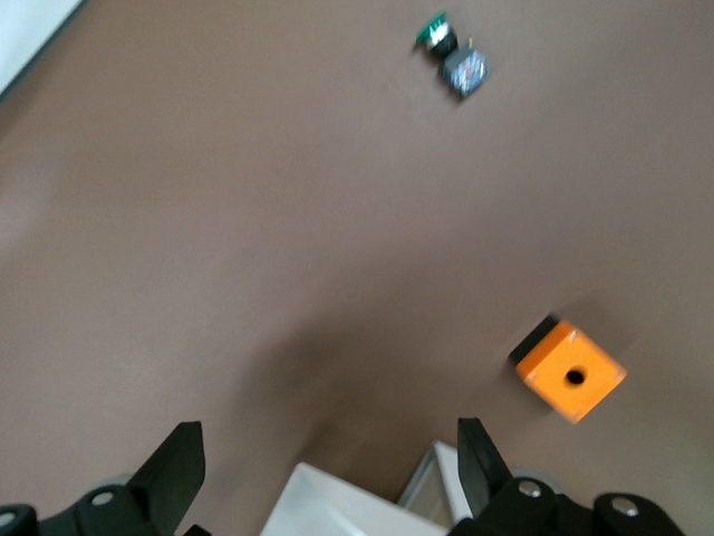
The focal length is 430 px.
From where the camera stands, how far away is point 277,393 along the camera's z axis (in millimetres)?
537

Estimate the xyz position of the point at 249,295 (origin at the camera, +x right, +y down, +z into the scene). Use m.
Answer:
(-0.131, 0.030, 0.514)

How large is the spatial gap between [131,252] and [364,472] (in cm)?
39.8

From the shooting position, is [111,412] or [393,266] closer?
[393,266]

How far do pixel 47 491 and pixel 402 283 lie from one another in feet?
1.830

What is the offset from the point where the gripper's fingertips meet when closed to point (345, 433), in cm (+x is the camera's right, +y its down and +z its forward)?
(-0.7, 14.7, 38.0)

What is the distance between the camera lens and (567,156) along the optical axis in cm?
46.9

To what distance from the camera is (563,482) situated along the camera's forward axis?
545 mm

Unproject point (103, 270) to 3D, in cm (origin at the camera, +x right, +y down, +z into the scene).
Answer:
(-30.9, 0.1, 51.7)

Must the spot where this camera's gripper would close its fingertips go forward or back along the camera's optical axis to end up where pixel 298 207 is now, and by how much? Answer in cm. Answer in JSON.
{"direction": "forward", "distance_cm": 32.8}

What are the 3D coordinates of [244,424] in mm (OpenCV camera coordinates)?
(-146, 197, 548)

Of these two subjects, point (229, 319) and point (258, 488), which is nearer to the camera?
point (229, 319)

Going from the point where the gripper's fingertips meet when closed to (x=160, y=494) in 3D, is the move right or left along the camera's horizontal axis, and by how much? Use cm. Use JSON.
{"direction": "left", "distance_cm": 4.4}

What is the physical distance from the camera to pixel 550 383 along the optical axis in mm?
454

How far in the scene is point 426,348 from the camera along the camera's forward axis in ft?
1.699

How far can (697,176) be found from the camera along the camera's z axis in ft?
1.533

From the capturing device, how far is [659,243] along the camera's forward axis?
19.02 inches

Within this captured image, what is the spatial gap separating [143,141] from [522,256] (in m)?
0.450

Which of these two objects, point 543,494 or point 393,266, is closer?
point 543,494

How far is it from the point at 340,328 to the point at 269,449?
189 millimetres

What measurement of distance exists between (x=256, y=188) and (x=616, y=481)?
0.575 meters

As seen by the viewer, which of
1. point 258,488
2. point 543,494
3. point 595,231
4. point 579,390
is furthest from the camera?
point 258,488

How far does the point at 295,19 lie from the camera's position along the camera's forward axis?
45.3 cm

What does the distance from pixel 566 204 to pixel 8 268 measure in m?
0.664

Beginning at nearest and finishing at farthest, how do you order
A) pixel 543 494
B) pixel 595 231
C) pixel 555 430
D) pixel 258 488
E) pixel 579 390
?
pixel 543 494 → pixel 579 390 → pixel 595 231 → pixel 555 430 → pixel 258 488

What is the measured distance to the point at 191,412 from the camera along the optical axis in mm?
547

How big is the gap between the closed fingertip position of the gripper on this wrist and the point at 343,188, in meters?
0.356
